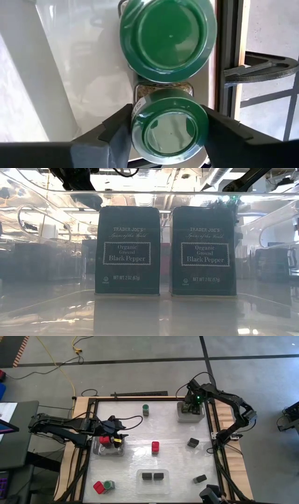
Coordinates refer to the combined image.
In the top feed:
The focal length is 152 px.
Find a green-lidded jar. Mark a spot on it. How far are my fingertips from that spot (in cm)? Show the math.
Where the fingertips would meet: at (167, 110), depth ≈ 10.9 cm
Green-lidded jar: at (169, 127), depth ≈ 8.3 cm
Ahead = object depth - fingertip depth = 8.3 - 10.9 = -2.6 cm
Right of the fingertips ≈ -0.1 cm
Down from the fingertips ≈ 0.5 cm
Straight-line distance = √(ahead² + right² + down²) = √((-2.6)² + (-0.1)² + 0.5²) = 2.6 cm
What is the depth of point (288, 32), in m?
1.133
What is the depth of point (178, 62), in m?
0.077
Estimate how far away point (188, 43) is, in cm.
7.5
